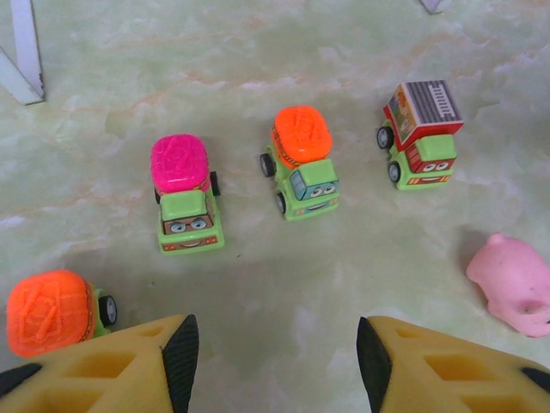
Suppose the picture is reflected across a vertical line. Would the pink-topped truck at (184, 194) then sit to the left or right of the orange-topped truck at (302, 163)? Answer: Right.
If I pad the canvas so the grey-topped truck at (421, 133) ends up centred, which side needs the extra padding, left or right? Answer: Right.
If a tracker's offset is estimated x minus true x (rightward positive), and it put the estimate on the pink-topped truck at (184, 194) when the truth was the orange-topped truck at (302, 163), is the offset positive or negative? Answer: Negative.
